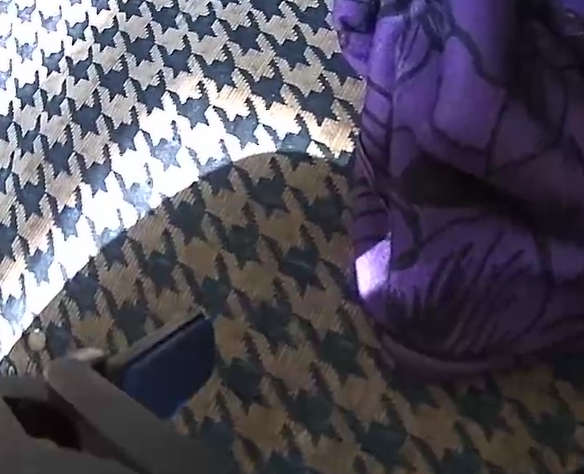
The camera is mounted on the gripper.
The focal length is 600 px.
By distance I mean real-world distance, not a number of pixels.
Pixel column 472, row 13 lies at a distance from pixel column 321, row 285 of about 0.115 metres.
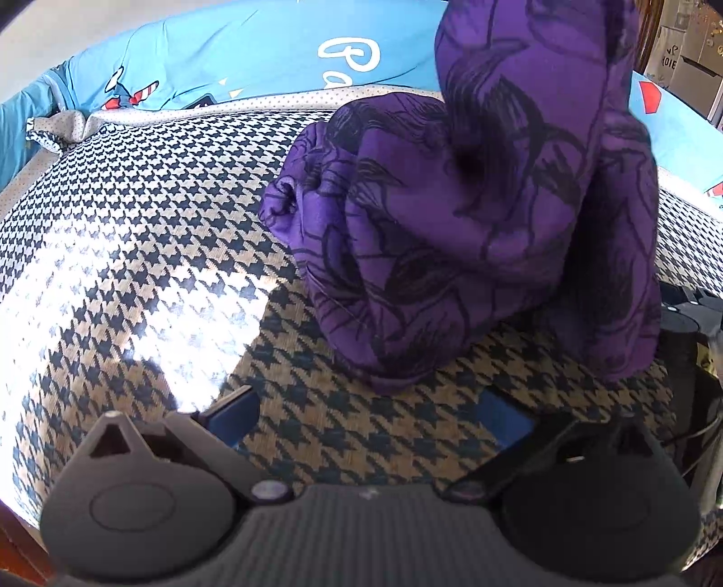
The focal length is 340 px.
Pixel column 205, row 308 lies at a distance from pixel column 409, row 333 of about 0.146 metres.
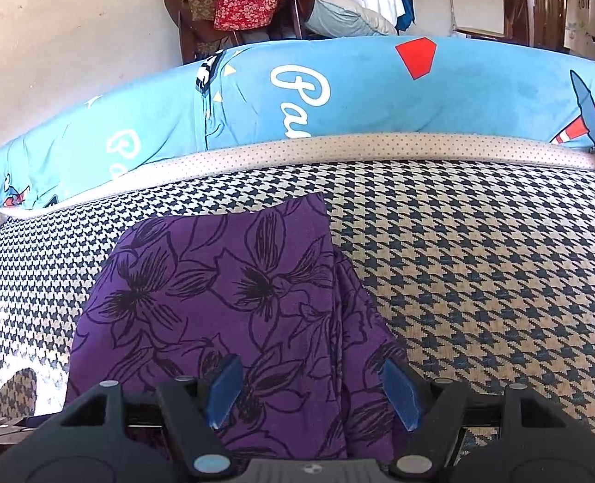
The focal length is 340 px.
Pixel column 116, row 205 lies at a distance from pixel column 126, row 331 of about 0.374 metres.
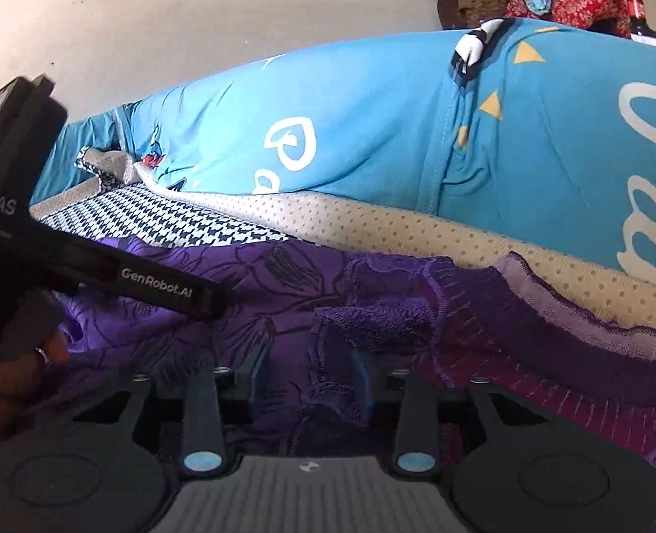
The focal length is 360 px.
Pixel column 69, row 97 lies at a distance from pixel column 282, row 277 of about 0.840 metres.
